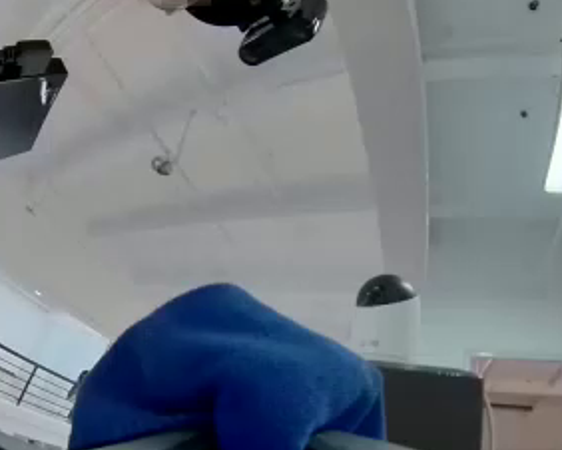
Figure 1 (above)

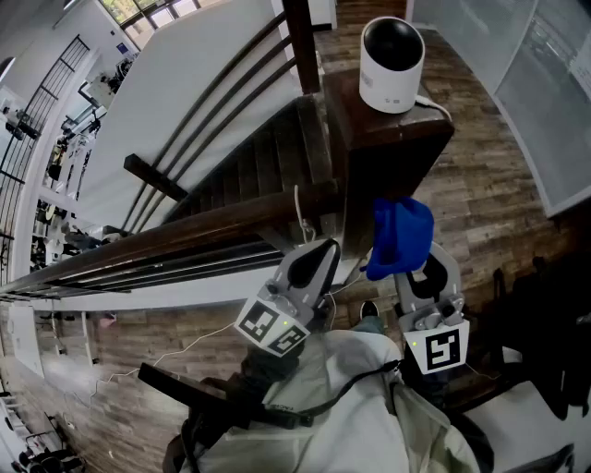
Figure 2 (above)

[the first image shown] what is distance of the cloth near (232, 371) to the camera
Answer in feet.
I'd estimate 0.3 ft.
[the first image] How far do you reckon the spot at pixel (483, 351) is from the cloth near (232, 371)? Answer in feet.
Just about 10.4 ft.
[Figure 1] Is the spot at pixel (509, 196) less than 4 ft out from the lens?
No
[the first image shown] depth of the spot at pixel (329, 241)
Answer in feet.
Somewhere near 11.9 ft.
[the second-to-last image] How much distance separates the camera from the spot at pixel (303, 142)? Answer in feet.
It's 9.2 ft away.
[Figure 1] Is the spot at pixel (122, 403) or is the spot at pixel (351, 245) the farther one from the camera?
the spot at pixel (351, 245)
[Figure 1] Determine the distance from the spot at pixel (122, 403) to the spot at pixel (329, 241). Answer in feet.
The distance is about 11.9 ft.
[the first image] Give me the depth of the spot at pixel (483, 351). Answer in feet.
The spot at pixel (483, 351) sits about 7.7 ft away.
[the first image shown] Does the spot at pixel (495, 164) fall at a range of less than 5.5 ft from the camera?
No
